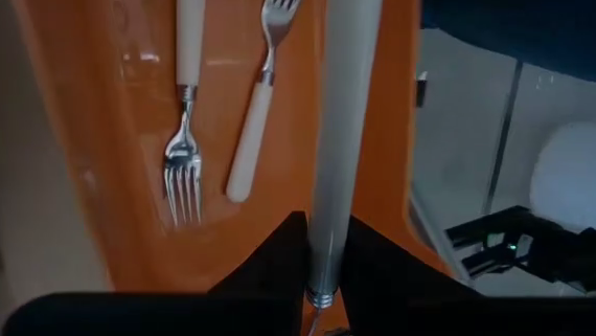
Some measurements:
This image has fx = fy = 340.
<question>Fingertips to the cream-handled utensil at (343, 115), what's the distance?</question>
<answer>About 50 millimeters straight-line.</answer>
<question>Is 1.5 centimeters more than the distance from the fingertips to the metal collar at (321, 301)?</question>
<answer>No.</answer>
